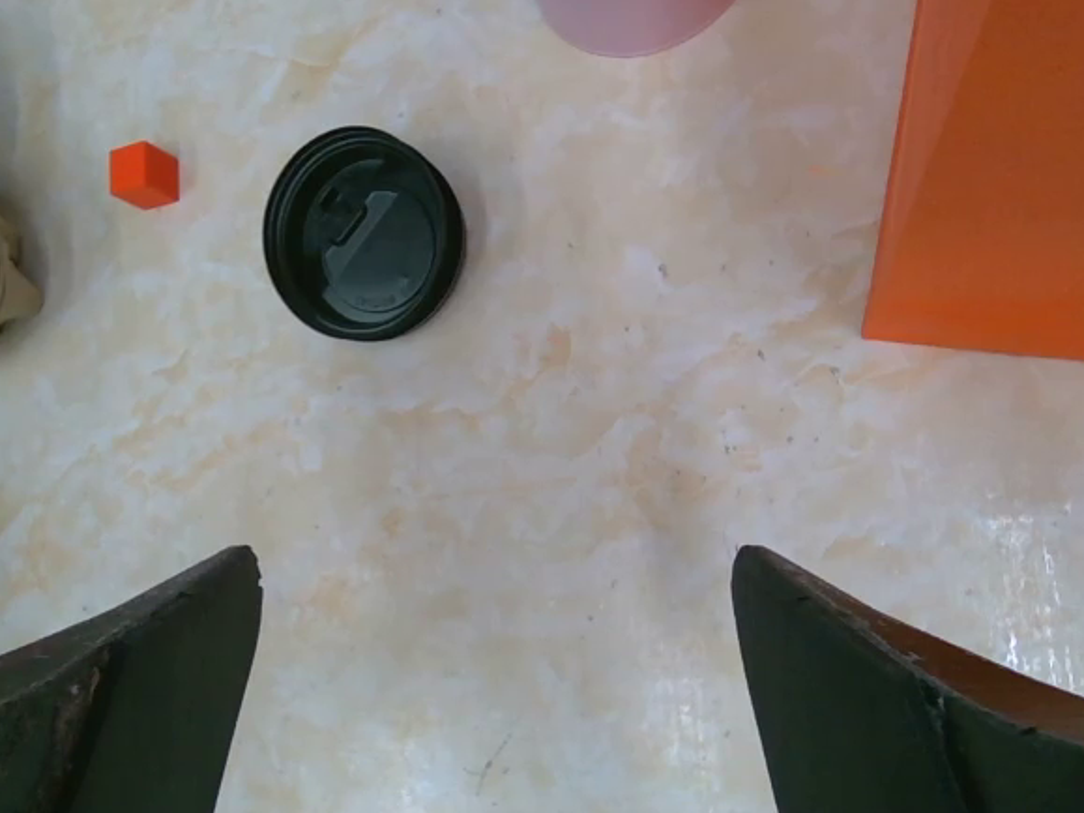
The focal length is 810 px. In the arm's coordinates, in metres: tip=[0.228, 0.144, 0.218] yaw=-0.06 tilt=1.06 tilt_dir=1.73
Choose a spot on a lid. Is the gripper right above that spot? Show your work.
Lid: pixel (366, 229)
Spot straight below the gripper: (679, 569)
Error right in the image ≈ -0.132 m
Error up in the image ≈ 0.154 m
Image right, in the arm's axes = (cos(yaw), sin(yaw)) = (cos(-0.06), sin(-0.06)) = (0.998, -0.060)
Image up, in the arm's axes = (-sin(yaw), cos(yaw)) = (0.060, 0.998)
Move = error right × image right + error up × image up = -0.132 × (0.998, -0.060) + 0.154 × (0.060, 0.998) = (-0.122, 0.162) m
Target = tip + move = (0.228, 0.144) + (-0.122, 0.162) = (0.106, 0.306) m
Length of the move = √((-0.122)² + 0.162²) = 0.203 m
Lined up (within 0.02 m)? 0.203 ≥ 0.02, so no
